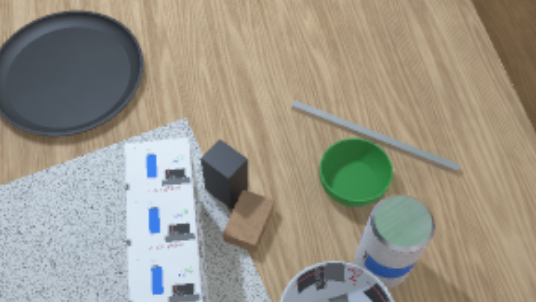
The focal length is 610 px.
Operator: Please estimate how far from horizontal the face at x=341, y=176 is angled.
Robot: ~1°.
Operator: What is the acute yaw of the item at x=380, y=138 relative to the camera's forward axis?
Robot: ~66°.
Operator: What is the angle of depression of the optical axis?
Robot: ~59°.
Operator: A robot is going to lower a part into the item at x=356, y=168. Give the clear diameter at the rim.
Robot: ~0.085 m.
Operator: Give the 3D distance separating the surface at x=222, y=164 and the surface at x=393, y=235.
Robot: ~0.213 m.
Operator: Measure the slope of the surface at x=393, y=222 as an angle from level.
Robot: ~0°.
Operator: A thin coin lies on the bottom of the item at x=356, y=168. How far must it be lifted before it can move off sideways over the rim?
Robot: ~0.034 m.
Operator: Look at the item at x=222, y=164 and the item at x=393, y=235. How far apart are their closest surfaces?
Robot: ~0.155 m.
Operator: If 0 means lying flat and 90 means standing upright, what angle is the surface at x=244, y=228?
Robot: ~1°.
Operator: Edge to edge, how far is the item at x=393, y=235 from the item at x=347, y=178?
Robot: ~0.036 m.
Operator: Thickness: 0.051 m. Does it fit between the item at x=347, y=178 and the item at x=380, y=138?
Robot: No.
